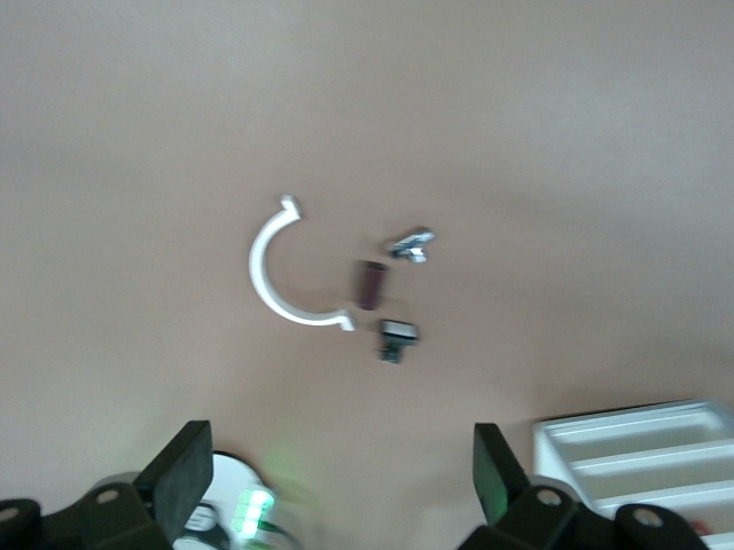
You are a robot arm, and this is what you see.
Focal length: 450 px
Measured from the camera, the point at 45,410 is 69 centimetres away.
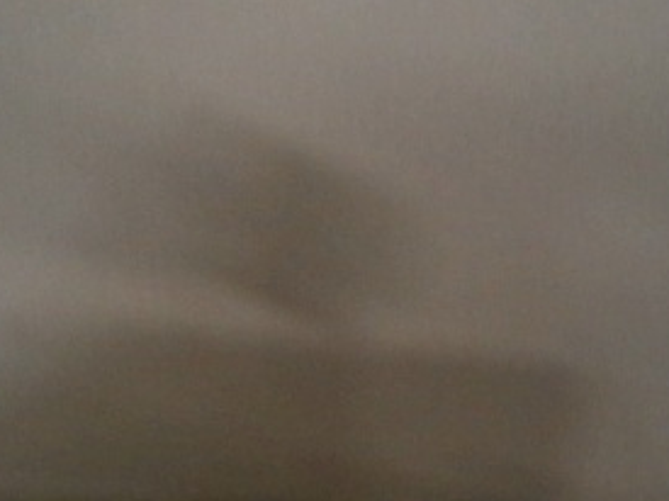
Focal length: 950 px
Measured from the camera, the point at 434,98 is 24 centimetres away.
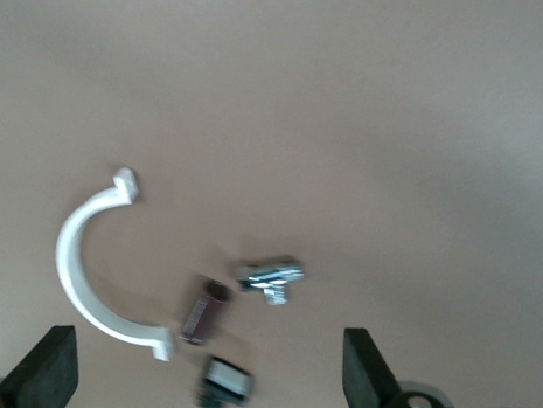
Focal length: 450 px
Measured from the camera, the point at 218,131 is 40 centimetres away.
